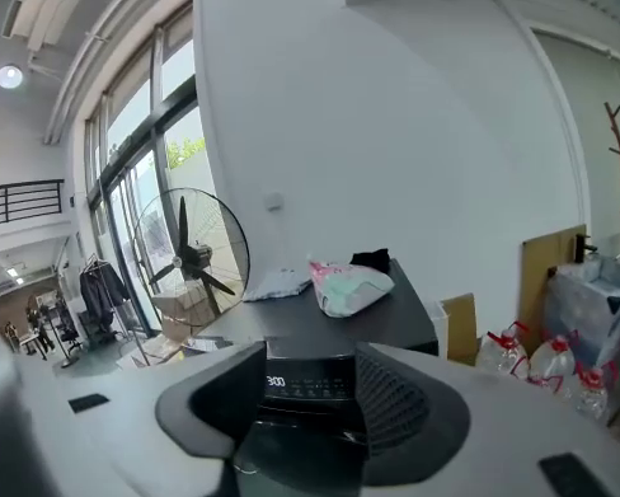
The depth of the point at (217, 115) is 1312 millimeters.
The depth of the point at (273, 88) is 1156 millimeters.
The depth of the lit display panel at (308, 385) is 352 millimeters.
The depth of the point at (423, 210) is 1097 millimeters.
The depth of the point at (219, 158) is 1376 millimeters.
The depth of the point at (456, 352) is 958 millimeters.
